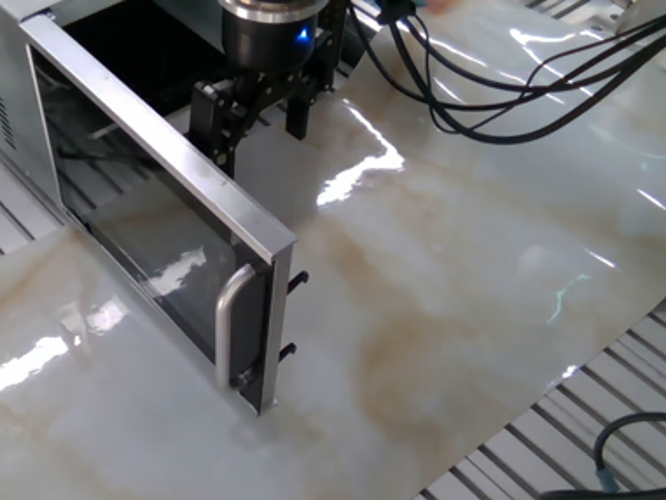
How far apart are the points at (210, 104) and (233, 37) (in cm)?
5.3
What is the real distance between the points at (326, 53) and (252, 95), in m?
0.084
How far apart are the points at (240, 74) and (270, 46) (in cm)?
3.8
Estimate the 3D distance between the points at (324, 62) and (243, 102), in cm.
9.0
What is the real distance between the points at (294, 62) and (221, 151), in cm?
10.1
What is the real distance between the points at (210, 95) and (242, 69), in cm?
3.2
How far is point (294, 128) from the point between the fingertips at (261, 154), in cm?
4.3
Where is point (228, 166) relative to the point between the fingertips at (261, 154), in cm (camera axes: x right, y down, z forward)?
-3.0, 1.8, -3.7
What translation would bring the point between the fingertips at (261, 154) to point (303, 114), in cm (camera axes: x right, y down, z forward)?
3.8, -3.5, -0.9
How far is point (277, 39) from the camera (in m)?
0.608
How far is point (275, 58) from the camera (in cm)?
62.1
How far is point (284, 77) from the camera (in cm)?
67.3
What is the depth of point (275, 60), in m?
0.623
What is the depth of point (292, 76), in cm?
67.0
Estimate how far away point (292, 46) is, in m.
0.618
